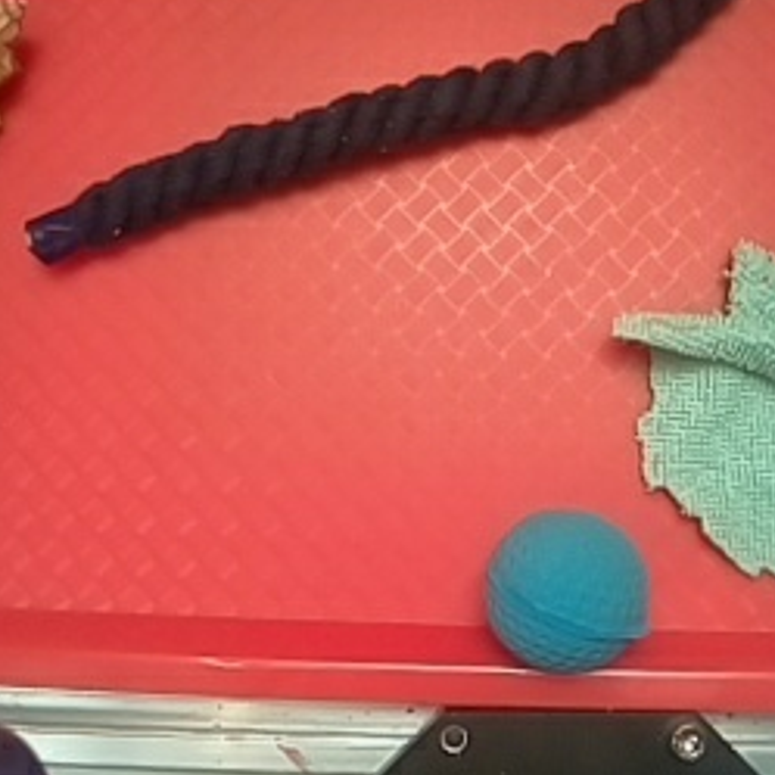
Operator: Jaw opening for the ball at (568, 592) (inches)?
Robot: 1.6 inches.
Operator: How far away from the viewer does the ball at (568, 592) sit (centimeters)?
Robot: 24.6 centimeters.
